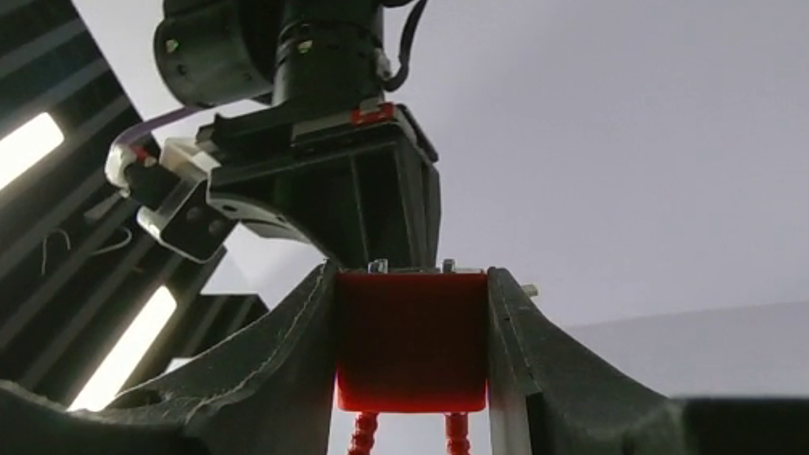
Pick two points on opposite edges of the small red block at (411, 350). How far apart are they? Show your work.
Actual size ≈ 3.0 cm
Edge pixels: (411, 274), (411, 412)
Apparent size = 412 − 274 = 138 px
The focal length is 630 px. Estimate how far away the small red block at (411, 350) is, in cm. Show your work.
Distance = focal length × actual size / apparent size = 630 × 3.0 / 138 = 13.7 cm
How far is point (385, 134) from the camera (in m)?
0.270
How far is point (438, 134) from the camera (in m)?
0.853
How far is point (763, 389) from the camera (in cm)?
83.1
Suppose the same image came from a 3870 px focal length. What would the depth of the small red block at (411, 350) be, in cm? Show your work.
Distance = focal length × actual size / apparent size = 3870 × 3.0 / 138 = 84.1 cm
